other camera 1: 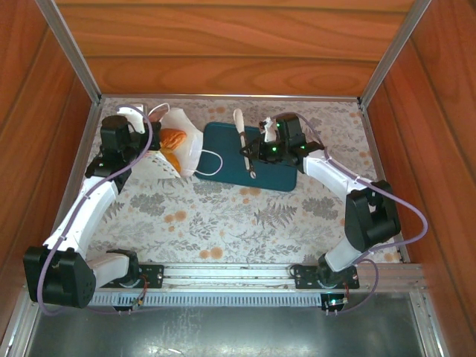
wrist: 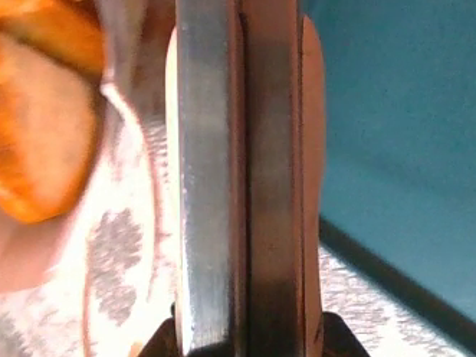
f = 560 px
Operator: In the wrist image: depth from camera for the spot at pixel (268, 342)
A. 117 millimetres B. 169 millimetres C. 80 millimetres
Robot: C. 80 millimetres
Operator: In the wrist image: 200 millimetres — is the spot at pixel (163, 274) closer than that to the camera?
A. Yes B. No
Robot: B. No
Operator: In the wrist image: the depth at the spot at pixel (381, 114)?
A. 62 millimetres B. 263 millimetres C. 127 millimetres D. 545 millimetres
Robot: B. 263 millimetres
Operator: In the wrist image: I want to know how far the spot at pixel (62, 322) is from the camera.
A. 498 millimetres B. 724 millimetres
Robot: A. 498 millimetres
